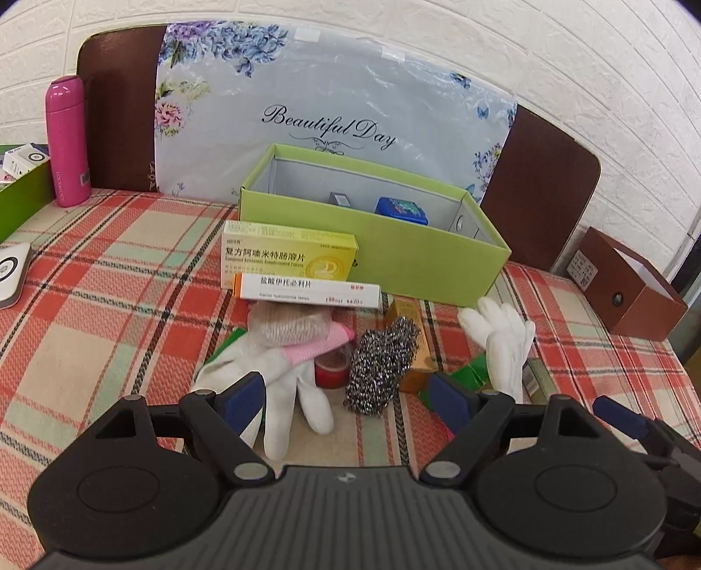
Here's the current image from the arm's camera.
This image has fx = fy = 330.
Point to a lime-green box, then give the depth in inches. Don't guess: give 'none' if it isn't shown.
(x=394, y=263), 12.9 inches

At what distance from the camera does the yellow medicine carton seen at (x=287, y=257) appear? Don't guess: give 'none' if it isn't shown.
About 11.3 inches.

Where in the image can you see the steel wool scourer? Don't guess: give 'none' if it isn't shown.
(x=381, y=364)

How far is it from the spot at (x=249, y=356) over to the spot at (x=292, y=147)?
About 11.7 inches.

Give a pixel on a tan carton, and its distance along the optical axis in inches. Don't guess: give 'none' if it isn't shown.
(x=423, y=359), 10.1 inches

